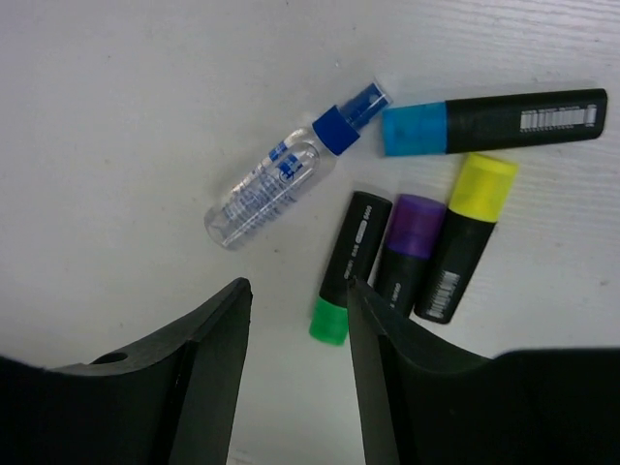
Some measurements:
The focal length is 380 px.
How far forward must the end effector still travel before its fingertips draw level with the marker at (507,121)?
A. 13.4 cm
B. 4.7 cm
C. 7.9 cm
C
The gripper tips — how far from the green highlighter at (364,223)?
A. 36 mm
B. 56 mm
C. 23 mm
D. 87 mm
D
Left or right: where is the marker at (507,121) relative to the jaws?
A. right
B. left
A
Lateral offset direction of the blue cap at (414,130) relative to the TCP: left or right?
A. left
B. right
B
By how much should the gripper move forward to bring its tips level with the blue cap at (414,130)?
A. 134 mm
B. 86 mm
B
